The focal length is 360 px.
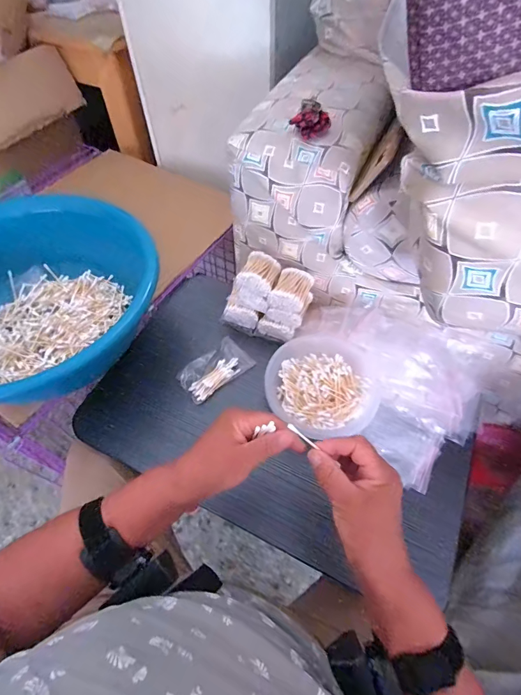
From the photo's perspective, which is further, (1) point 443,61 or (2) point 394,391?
(2) point 394,391

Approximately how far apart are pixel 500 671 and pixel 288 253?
2.453 ft

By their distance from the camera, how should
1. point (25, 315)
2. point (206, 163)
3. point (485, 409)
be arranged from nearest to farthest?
point (25, 315) < point (485, 409) < point (206, 163)

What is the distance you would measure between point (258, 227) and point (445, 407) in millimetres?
415

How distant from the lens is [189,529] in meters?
0.935

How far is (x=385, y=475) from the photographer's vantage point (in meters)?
0.328

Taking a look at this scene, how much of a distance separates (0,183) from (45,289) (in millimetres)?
427

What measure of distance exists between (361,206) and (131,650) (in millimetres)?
517

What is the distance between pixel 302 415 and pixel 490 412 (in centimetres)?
44.2

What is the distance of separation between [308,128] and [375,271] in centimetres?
22.6

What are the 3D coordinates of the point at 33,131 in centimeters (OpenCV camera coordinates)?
(-55.8, -53.0, 87.4)

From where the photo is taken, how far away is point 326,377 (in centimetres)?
54.2

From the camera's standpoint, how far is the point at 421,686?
0.906ft

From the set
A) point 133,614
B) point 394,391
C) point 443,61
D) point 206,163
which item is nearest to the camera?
point 443,61

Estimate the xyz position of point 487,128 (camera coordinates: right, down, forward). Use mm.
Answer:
(159, -153, 249)

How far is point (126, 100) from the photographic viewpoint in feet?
3.202

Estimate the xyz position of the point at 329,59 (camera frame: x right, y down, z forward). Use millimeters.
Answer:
(123, -512, 631)

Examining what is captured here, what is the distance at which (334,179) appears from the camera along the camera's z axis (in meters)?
0.464

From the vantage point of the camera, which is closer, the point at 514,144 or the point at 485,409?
the point at 514,144

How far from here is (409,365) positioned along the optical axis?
544 mm

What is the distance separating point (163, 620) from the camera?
0.283m

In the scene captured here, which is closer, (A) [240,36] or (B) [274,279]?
(B) [274,279]

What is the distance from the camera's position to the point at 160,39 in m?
0.725
